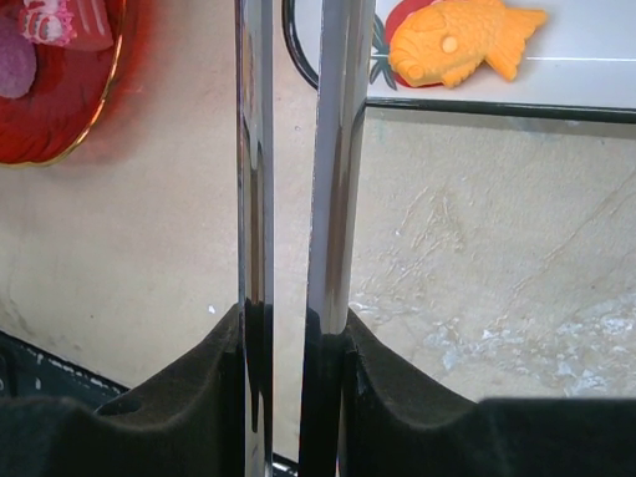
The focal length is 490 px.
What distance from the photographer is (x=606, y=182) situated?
0.715 ft

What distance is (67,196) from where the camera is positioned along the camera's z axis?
369 millimetres

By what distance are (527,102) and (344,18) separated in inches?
6.06

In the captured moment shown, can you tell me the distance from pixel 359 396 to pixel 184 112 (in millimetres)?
262

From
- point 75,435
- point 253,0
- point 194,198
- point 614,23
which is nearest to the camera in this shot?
point 75,435

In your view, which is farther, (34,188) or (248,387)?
(34,188)

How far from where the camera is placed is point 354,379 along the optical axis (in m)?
0.089

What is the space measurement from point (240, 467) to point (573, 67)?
202 mm

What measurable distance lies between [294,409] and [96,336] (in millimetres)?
187

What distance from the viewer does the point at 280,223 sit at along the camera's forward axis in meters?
0.293

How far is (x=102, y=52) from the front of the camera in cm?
31.8

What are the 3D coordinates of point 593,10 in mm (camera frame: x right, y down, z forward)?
(110, -91, 204)

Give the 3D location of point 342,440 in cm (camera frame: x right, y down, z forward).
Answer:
(0.5, 4.1, 9.9)

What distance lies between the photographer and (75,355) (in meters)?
0.415

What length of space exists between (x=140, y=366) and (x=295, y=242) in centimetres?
18.6

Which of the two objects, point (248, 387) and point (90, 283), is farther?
point (90, 283)

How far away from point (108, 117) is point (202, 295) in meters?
0.138

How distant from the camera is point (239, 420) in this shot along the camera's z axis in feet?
0.324

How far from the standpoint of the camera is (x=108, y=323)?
0.384m

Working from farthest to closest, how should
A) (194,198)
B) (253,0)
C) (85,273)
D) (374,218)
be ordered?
(85,273)
(194,198)
(374,218)
(253,0)

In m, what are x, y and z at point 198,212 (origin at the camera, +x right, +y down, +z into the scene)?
(-0.078, -0.017, 0.318)

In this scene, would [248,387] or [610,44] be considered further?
[610,44]

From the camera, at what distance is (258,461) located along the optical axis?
110 millimetres
